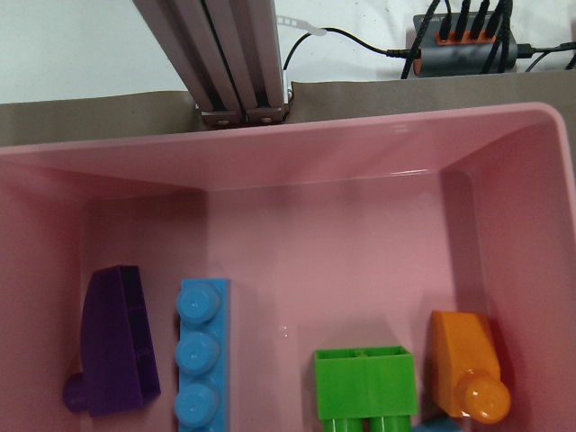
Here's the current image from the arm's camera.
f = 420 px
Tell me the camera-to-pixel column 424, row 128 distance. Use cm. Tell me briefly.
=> I'd estimate 23.4 centimeters.
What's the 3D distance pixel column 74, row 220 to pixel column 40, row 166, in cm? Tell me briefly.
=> About 7.7 centimeters apart.
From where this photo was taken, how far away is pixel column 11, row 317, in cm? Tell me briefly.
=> About 24.7 centimeters.
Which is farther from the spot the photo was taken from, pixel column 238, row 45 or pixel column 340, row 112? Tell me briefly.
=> Pixel column 340, row 112 lies farther out.
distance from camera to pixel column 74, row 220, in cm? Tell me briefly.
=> Roughly 31.8 centimeters.
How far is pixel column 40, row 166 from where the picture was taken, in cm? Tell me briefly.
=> Around 25.0 centimeters.
